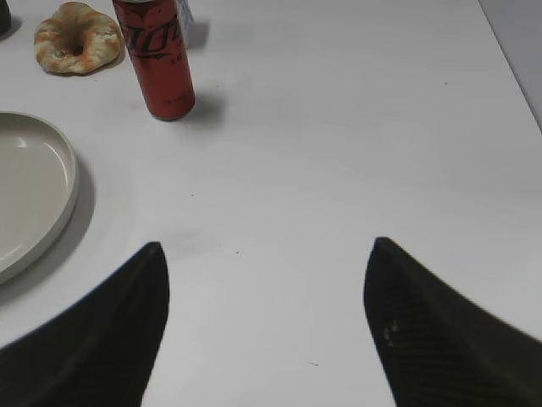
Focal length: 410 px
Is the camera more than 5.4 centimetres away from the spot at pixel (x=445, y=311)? Yes.
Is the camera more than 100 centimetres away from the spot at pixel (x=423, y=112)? No.
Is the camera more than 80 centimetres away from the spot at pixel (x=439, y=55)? No.
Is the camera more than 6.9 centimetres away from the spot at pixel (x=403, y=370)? Yes.
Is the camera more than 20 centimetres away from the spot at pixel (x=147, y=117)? Yes.
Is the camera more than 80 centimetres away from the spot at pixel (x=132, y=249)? No.
